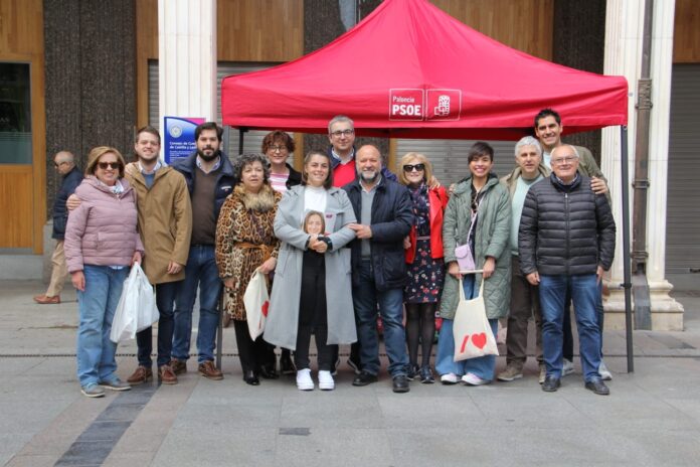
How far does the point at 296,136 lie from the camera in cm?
1167

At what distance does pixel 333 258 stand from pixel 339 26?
6588 millimetres

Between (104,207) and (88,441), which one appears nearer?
(88,441)

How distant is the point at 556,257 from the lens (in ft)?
19.0

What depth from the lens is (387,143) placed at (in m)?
11.7

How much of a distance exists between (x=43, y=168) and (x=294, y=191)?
23.6 ft

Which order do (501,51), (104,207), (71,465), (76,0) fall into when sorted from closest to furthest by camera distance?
(71,465) → (104,207) → (501,51) → (76,0)

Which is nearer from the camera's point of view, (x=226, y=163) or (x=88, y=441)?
(x=88, y=441)

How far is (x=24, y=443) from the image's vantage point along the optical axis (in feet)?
15.3

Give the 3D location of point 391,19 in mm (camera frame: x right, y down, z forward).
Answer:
(369, -1889, 6922)

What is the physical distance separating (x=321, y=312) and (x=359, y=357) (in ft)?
2.45

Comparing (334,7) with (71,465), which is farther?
(334,7)

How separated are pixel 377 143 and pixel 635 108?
13.4ft

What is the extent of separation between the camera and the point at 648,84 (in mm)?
8484

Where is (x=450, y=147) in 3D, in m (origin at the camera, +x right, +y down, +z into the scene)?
(1.52, -1.31, 11.90)

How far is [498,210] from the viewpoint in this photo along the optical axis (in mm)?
5930

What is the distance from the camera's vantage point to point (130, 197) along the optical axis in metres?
5.79

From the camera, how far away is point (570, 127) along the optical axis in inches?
271

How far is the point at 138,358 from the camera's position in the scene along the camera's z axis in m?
6.32

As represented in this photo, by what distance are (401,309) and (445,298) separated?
0.35 metres

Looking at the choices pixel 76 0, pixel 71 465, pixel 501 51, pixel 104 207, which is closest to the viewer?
pixel 71 465

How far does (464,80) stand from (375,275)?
5.88 feet

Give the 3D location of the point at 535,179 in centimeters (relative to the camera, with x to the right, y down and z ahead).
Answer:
(145, -42, 612)
